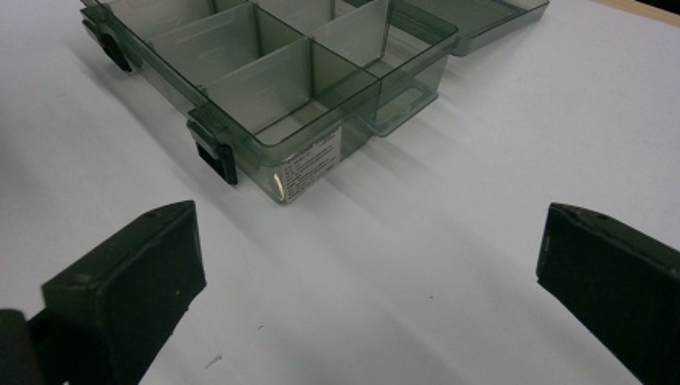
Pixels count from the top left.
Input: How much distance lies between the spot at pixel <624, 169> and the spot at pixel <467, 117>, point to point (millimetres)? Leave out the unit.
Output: 86
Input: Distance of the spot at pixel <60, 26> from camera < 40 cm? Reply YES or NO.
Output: YES.
